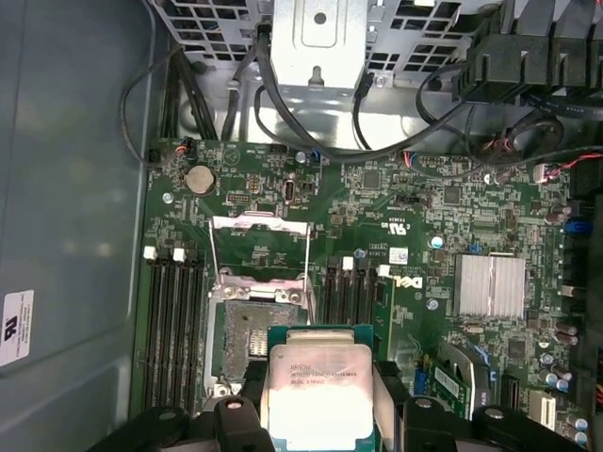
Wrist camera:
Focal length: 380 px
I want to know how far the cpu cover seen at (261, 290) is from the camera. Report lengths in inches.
Approximately 10.3 in.
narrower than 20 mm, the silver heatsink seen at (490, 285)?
no
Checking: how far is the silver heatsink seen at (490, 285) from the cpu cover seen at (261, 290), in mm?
Somewhere around 157 mm.
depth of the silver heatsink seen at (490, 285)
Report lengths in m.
It's roughly 0.254 m from the lens.
